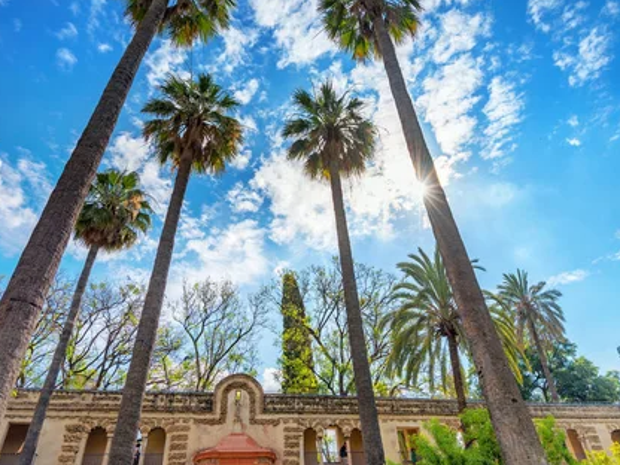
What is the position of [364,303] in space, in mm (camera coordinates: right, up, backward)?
(4060, -5170, -30825)

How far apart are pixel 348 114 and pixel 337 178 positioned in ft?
10.6

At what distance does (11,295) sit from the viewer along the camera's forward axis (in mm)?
5654

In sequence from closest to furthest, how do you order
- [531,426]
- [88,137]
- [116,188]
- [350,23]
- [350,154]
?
[531,426] → [88,137] → [350,23] → [350,154] → [116,188]

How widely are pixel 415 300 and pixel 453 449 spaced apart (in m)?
9.79

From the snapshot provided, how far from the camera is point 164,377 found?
3004 centimetres

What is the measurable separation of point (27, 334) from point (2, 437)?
675 inches

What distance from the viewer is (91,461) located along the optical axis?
18.7 meters

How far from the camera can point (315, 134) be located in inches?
727

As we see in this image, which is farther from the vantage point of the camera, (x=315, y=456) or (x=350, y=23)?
(x=315, y=456)

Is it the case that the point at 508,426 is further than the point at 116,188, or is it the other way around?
the point at 116,188

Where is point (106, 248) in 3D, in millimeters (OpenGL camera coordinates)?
(-9796, -766, -21517)

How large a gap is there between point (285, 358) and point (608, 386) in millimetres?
32270

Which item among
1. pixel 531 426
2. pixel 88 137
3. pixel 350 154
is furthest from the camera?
pixel 350 154

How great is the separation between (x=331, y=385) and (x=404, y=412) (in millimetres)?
8998

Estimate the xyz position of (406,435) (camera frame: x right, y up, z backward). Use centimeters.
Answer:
(497, -1039, -2141)

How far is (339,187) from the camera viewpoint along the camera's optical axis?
1722cm

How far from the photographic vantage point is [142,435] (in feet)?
63.5

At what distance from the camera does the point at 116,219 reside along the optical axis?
69.5 ft

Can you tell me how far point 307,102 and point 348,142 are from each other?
2.58 m

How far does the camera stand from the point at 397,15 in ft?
43.0

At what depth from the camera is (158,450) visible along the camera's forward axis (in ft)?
63.4
